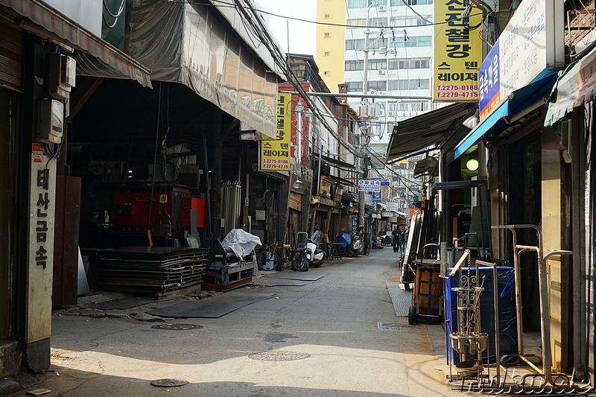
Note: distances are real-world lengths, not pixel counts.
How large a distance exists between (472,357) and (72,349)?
517 centimetres

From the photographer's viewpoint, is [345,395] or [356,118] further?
[356,118]

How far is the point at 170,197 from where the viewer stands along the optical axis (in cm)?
1531

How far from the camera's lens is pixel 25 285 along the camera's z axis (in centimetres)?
592

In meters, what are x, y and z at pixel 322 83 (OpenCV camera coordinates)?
(1.67, -7.73, 36.34)

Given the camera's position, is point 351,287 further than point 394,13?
No

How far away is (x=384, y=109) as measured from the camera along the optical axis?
55719mm

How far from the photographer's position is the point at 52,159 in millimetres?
6371

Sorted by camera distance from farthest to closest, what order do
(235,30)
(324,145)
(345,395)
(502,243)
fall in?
(324,145)
(235,30)
(502,243)
(345,395)

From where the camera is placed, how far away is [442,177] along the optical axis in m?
17.5

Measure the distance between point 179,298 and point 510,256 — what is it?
7512 millimetres

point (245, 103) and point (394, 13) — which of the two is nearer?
point (245, 103)

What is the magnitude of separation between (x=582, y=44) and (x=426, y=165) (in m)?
14.0

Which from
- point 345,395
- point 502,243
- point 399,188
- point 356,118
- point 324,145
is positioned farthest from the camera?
point 399,188

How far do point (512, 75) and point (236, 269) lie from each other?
9776 mm

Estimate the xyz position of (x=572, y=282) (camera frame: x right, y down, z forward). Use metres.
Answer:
(3.08, 0.94, 6.09)

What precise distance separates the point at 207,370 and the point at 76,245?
548cm

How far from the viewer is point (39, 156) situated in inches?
242

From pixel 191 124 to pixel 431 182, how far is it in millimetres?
9599

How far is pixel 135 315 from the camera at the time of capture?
10.3 m

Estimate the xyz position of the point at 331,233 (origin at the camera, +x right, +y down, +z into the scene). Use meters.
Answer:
(2.44, 2.58, 39.94)

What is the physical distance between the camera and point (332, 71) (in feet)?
234

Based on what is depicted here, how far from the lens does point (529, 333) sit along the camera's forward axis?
8.67m
